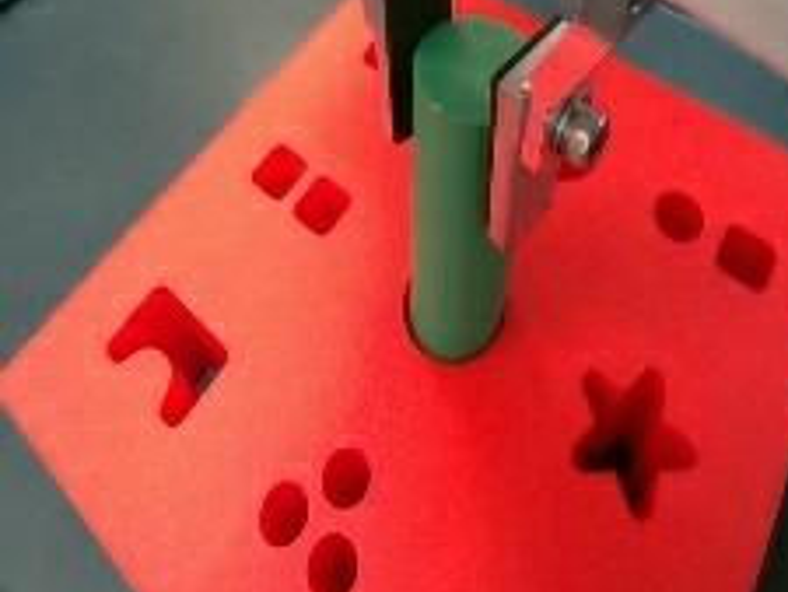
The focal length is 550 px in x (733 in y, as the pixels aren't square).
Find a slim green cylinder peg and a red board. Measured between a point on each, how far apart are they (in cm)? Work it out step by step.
Slim green cylinder peg: at (460, 278), depth ≈ 16.6 cm
Red board: at (323, 513), depth ≈ 16.5 cm
Difference across the image ≈ 6.7 cm
Depth difference = 16.6 − 16.5 = 0.1 cm
Total distance = √(difference across the image² + depth difference²) = √(6.7² + 0.1²) = 6.7 cm
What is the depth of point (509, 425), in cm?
17.3
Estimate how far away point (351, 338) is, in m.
0.19
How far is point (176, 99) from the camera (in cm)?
32.6
